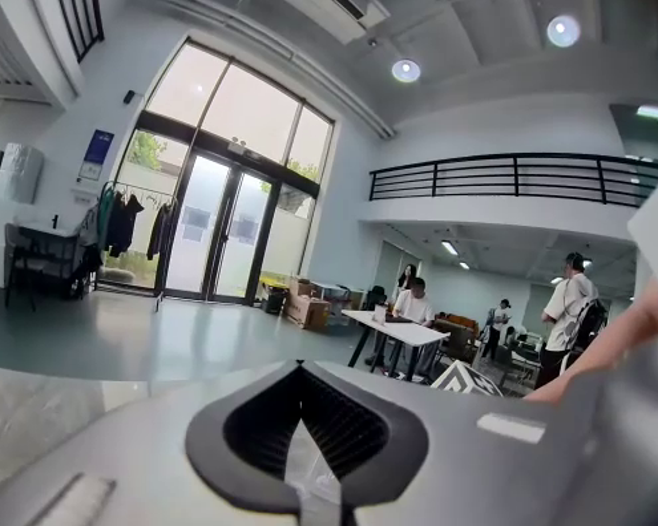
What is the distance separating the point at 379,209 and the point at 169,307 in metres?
4.172

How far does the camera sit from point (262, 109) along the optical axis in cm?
294.1

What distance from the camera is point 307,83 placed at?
3.105 meters

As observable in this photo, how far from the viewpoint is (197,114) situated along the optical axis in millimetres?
2218

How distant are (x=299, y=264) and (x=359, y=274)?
5.274 feet

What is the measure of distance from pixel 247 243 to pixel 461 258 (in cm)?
555.5

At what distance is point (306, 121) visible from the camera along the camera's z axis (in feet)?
11.851

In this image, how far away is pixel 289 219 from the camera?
3652 mm

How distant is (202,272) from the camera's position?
272.8 cm

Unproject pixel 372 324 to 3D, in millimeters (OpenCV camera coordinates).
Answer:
(312, 430, 1377)

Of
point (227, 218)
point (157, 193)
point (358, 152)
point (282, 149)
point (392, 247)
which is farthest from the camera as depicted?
point (392, 247)

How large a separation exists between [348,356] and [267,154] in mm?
3445

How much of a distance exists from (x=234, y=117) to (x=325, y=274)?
334.4 cm

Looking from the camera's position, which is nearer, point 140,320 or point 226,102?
point 140,320

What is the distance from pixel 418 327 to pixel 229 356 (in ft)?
5.618

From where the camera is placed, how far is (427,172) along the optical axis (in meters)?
3.666

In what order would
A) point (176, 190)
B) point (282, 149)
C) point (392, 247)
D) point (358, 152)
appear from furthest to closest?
point (392, 247)
point (358, 152)
point (282, 149)
point (176, 190)

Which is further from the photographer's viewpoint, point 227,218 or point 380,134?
point 380,134

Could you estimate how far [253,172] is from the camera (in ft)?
9.835

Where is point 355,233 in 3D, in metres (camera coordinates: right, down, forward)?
(0.607, -0.676, 4.548)

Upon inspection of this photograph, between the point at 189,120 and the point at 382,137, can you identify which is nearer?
the point at 189,120

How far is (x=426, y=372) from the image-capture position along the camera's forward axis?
2078 mm

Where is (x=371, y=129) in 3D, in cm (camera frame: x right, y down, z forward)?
(110.0, -318.8, 433.2)
